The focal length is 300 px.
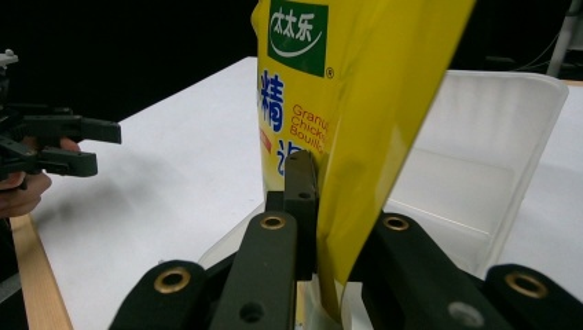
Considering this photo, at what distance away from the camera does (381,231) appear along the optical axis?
0.069 metres

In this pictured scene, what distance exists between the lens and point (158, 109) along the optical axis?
562 mm

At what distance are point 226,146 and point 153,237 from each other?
0.151 metres

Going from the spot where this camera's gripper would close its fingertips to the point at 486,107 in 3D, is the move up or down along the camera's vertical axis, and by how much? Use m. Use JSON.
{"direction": "up", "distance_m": 0.049}

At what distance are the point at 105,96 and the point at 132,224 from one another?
84.1 centimetres

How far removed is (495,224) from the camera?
0.198m

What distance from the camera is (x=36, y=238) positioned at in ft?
1.078

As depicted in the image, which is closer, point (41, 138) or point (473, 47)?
point (41, 138)

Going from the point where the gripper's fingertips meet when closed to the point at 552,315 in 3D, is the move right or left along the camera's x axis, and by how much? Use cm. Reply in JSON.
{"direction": "right", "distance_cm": 3.4}

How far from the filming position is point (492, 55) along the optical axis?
1.547m

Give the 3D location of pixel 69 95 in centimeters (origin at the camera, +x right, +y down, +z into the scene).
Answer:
(-67.7, -21.1, 90.6)

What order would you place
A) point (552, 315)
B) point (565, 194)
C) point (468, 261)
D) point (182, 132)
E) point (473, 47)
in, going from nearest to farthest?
point (552, 315) → point (468, 261) → point (565, 194) → point (182, 132) → point (473, 47)

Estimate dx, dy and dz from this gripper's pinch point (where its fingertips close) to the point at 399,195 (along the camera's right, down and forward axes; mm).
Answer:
(81, 19, 135)

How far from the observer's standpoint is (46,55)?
2.757 feet

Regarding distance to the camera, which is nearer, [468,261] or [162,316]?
[162,316]

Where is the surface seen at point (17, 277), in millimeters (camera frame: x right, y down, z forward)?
(-279, 115, 304)

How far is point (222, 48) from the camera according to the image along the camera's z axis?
1180 millimetres

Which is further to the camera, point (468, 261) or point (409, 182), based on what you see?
point (409, 182)

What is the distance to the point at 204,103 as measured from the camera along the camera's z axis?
53.3 cm

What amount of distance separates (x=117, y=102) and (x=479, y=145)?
1075mm

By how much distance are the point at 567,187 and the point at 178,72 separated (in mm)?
1130

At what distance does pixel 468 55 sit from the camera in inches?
62.09

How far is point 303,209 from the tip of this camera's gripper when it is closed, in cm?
3.3

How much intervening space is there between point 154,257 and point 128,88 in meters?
0.918

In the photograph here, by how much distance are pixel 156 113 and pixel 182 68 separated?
0.633 metres

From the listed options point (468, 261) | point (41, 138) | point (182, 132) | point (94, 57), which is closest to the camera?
point (468, 261)

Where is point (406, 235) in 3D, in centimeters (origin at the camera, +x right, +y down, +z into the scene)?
(2.6, 1.6, 6.8)
